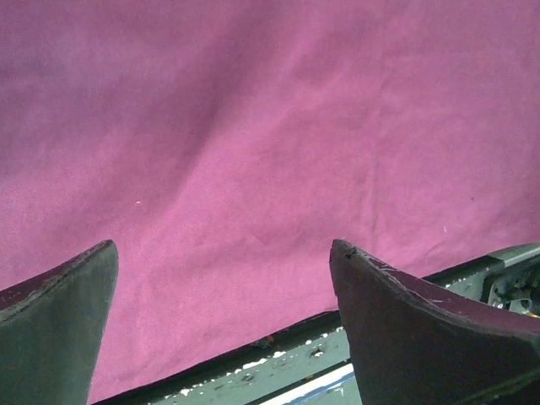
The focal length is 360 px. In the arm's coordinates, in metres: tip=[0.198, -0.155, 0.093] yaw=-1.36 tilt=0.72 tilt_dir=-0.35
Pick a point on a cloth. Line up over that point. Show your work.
Cloth: pixel (221, 132)
Spot straight below the gripper: (166, 198)
Offset right in the picture ~ 0.036 m
Offset up in the picture ~ 0.038 m
Picture right, in the arm's axes = (cos(yaw), sin(yaw)) = (cos(-1.36), sin(-1.36)) = (0.209, -0.978)
Picture up, in the arm's axes = (-sin(yaw), cos(yaw)) = (0.978, 0.209)
Move = offset right * picture right + offset up * picture up = 0.036 * (0.209, -0.978) + 0.038 * (0.978, 0.209) = (0.045, -0.027) m
New position = tip + move = (0.198, -0.155) + (0.045, -0.027) = (0.243, -0.182) m
Distance to move = sqrt(0.045**2 + (-0.027)**2) = 0.052 m
Already lined up (within 0.02 m)? 0.052 >= 0.02, so no
